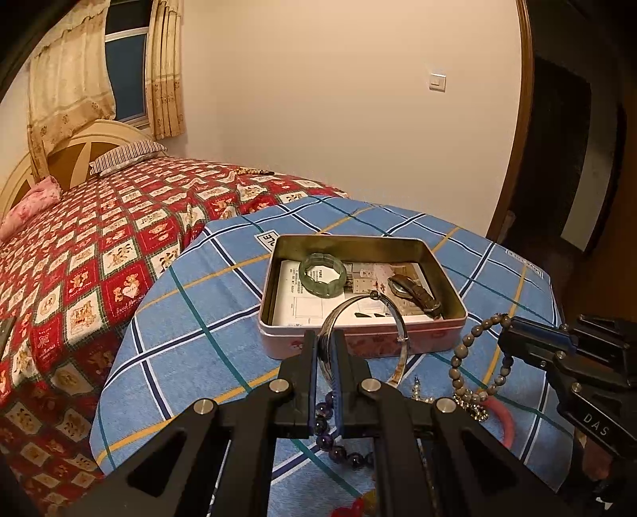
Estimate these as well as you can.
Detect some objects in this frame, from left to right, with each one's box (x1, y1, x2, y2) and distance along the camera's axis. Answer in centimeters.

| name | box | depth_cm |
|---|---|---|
| green jade bangle | [299, 253, 347, 298] | 28.5 |
| brown wristwatch | [388, 274, 442, 318] | 29.1 |
| white light switch | [429, 74, 446, 92] | 85.6 |

